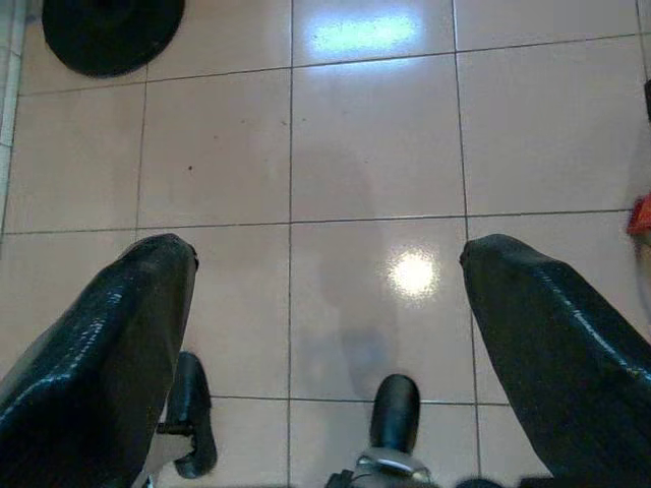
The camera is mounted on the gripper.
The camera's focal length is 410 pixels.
Query: Which of point [328, 216] and point [42, 92] is at the greater distance from the camera? Answer in JSON.
Result: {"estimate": "point [42, 92]"}
Query: How far does point [151, 292] lie from the point of view of this shot (cm)? Answer in JSON.
Result: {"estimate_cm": 7.3}
Query: Distance between point [42, 92] and point [11, 177] please
Use cm. Answer in JSON.
Result: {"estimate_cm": 18.6}
Query: How far away from the viewer does point [51, 138] sit (cm)? Answer in JSON.
Result: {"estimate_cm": 82.3}
Query: Estimate the camera's range to point [368, 76]. Use cm. Answer in JSON.
Result: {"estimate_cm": 72.7}
Query: So how far away from us is point [257, 238] in this picture (cm)? Answer in JSON.
Result: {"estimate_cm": 71.4}
Query: How far does the camera sit from point [11, 177] (cm)? Answer in JSON.
Result: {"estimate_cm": 82.0}
Query: Next, the distance between point [368, 76] and point [51, 138]. Use cm. Answer in JSON.
Result: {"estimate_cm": 63.8}
